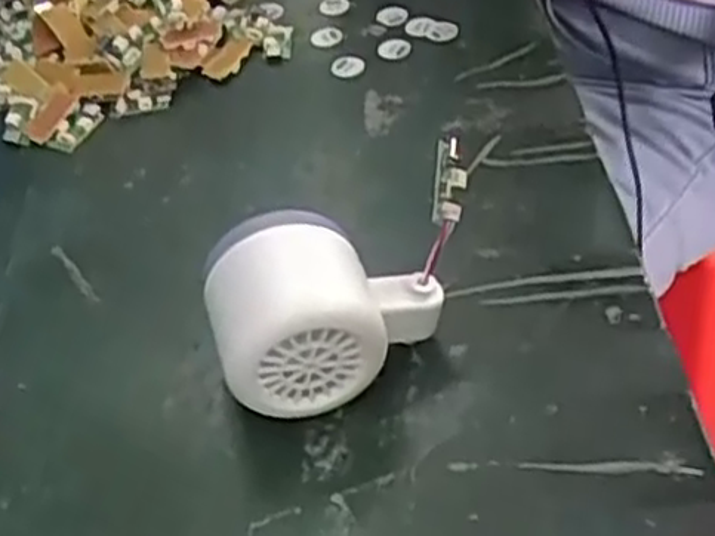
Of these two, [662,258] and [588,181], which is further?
[662,258]

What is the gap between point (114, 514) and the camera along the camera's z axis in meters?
0.347

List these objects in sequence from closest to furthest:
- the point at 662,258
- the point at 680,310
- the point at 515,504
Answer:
the point at 515,504
the point at 662,258
the point at 680,310

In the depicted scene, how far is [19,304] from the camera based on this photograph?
42.5 cm

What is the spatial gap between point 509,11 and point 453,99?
0.083 metres

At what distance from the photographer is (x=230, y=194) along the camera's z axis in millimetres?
468

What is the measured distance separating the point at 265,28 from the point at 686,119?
1.053 ft

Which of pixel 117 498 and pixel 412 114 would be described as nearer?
pixel 117 498

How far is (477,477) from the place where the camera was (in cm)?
34.4

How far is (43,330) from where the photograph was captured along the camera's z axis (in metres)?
0.412

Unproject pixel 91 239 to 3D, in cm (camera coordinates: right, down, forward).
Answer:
(-12.0, -1.3, 45.2)

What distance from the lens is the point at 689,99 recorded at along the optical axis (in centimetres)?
70.8

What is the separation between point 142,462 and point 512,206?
0.620 ft

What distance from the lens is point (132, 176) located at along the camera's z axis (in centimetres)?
48.1

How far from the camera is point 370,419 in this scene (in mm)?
368

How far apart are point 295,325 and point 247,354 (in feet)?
0.067

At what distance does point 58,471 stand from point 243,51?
26.3 centimetres

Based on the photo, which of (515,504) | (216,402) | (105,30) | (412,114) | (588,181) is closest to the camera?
(515,504)

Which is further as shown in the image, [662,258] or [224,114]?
[662,258]

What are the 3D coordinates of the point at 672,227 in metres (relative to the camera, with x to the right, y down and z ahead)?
(0.223, -0.029, 0.715)

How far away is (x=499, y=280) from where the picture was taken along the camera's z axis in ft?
1.334

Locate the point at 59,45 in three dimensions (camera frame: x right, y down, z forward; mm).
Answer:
(-160, -120, 539)

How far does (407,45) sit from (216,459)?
26.4 centimetres
